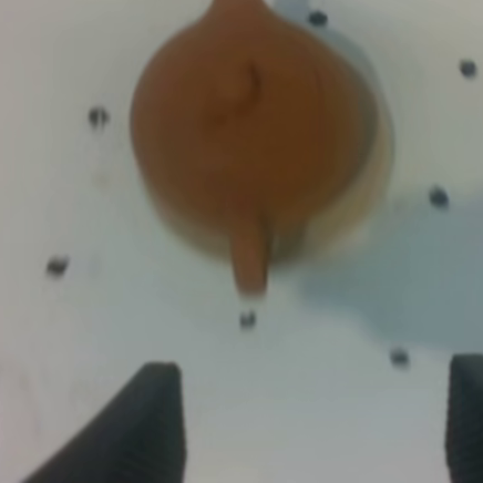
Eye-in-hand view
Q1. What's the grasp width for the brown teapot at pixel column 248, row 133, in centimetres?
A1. 9 centimetres.

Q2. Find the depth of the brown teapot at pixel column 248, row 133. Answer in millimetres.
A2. 227 millimetres.

